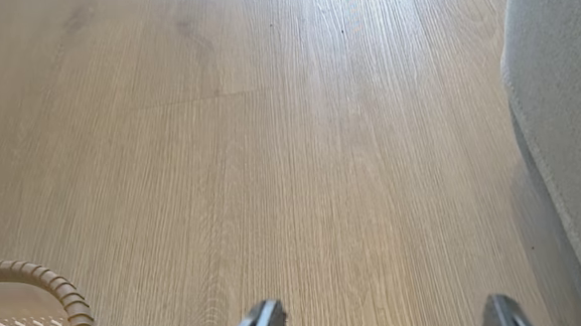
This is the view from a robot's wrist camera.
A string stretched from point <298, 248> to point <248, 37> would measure 13.5 inches.
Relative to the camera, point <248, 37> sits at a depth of 27.5 inches.
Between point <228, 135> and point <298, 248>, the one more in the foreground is point <298, 248>.
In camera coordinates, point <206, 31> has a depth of 28.5 inches.
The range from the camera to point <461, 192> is 18.0 inches.
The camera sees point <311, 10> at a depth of 28.0 inches.
